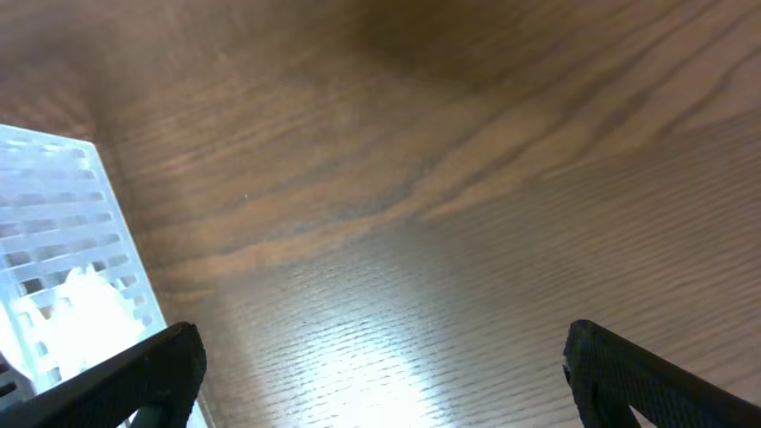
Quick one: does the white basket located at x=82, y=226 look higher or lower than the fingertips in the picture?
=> The white basket located at x=82, y=226 is higher in the picture.
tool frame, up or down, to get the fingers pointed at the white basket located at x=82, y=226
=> For pointing at the white basket located at x=82, y=226, the required vertical shift in the tool frame is down.
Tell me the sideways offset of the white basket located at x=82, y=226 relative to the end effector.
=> The side-to-side move that centers the gripper on the white basket located at x=82, y=226 is 16.8cm left.
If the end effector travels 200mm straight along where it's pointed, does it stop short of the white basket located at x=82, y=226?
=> No.
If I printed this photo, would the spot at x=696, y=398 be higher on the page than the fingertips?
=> No.
